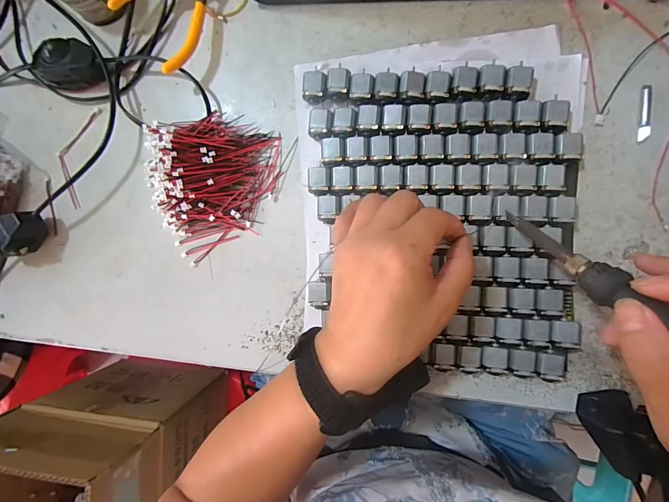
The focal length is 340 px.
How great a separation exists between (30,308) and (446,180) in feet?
1.378

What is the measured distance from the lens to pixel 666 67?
0.253 m

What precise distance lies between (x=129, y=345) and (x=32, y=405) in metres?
0.310

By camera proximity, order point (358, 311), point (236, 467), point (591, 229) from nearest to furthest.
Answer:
point (358, 311)
point (236, 467)
point (591, 229)

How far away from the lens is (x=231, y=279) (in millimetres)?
315

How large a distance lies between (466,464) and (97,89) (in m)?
0.489

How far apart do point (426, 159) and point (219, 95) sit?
19.2 centimetres

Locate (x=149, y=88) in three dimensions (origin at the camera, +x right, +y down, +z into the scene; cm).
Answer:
(-17.3, -15.2, 32.1)

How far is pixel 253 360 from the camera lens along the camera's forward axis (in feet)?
1.017

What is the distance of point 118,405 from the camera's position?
49.9 centimetres

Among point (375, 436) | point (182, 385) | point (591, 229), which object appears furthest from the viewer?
point (182, 385)

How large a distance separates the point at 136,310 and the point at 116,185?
0.398 feet

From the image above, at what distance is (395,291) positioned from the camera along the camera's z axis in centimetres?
18.9

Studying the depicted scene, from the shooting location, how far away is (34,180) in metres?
0.341

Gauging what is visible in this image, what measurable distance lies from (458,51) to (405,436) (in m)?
0.370

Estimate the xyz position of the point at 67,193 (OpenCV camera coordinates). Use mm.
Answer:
(-258, -55, 332)

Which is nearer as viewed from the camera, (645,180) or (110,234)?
(645,180)

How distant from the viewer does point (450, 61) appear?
27.2cm

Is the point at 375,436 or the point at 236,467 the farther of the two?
the point at 375,436

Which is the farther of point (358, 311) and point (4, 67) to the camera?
point (4, 67)

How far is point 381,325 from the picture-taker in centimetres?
19.5

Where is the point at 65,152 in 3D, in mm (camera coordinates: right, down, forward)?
(-263, -96, 335)

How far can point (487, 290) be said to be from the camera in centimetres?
26.5
